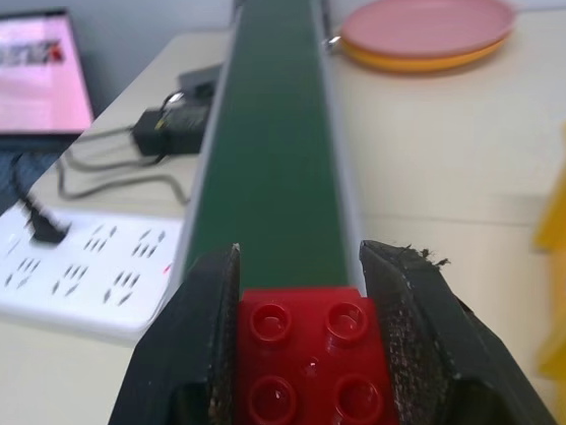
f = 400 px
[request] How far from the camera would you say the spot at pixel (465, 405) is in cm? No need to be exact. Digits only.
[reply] 6
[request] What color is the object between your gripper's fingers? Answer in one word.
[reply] Red
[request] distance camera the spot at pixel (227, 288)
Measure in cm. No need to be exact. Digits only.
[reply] 8
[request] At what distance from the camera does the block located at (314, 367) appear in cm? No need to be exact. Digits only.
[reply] 8
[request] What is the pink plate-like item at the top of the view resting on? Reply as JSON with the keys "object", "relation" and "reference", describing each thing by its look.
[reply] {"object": "pink plate-like item", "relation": "on", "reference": "orange-yellow plate-like item"}
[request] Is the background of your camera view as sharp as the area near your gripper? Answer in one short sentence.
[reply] No, the background is blurrier than the area near the gripper.
